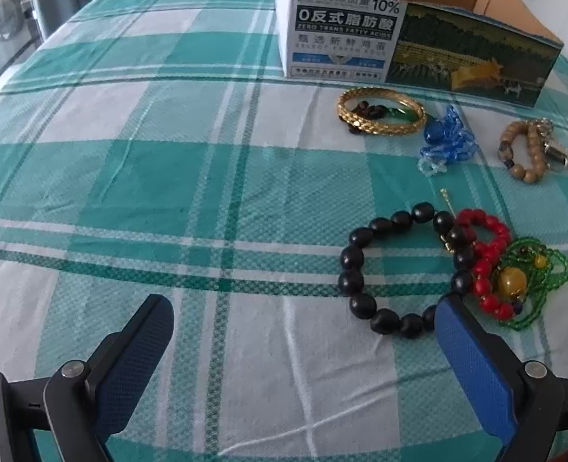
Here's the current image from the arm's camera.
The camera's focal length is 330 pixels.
the teal plaid bed sheet seen at (143, 172) camera depth ... 185 millimeters
the open cardboard box seen at (414, 31) vs the spot at pixel (192, 295) farther ... The open cardboard box seen at (414, 31)
nearer of the spot at pixel (370, 44) and the spot at pixel (22, 224) ... The spot at pixel (22, 224)
depth separation the spot at pixel (385, 381) to the spot at pixel (281, 275) ... 26 millimeters
which farther the spot at pixel (498, 253) or the spot at pixel (305, 425) ... The spot at pixel (498, 253)
